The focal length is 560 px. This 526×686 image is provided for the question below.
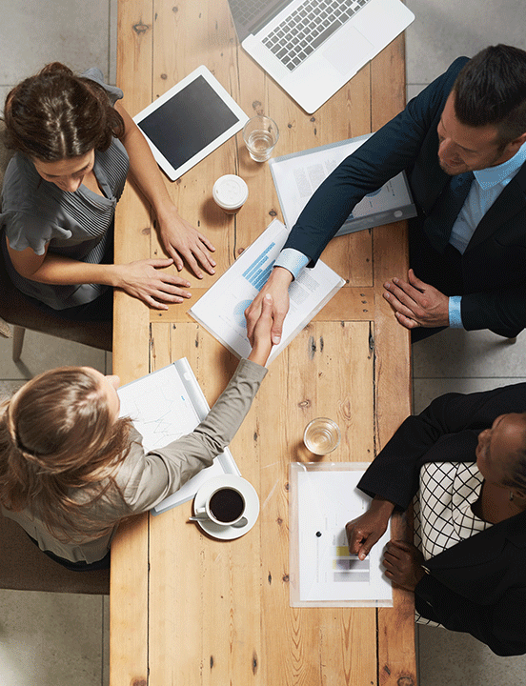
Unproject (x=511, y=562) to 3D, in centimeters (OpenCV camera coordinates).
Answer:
(55, 49, 124)

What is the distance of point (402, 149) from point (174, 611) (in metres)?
1.29

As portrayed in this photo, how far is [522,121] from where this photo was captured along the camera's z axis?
46.4 inches

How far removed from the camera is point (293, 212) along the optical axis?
153cm

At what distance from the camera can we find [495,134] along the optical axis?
3.94 feet

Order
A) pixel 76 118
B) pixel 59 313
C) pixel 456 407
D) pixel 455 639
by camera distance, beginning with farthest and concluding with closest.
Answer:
1. pixel 455 639
2. pixel 59 313
3. pixel 456 407
4. pixel 76 118

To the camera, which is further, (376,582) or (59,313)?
(59,313)

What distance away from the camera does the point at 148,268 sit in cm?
149

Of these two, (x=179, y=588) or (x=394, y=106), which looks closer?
(x=179, y=588)

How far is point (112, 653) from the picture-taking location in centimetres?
130

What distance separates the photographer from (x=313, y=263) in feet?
4.80

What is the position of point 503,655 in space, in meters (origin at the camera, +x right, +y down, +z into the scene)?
(0.57, 0.74, 1.33)

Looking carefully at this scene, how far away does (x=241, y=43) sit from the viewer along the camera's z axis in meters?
1.61

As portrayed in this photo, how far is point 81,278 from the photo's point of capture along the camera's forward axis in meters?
1.56

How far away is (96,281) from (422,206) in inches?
36.3

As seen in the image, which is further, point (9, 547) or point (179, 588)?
point (9, 547)

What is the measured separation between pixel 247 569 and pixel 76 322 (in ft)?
3.22

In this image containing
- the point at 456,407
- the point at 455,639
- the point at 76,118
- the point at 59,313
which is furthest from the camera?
the point at 455,639

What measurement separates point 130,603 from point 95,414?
1.71 ft

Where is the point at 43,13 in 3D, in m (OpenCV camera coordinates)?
(-0.99, -1.48, 2.50)

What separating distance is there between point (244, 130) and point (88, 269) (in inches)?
22.8

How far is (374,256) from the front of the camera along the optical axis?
4.96ft

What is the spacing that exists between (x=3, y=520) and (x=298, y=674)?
3.02 feet
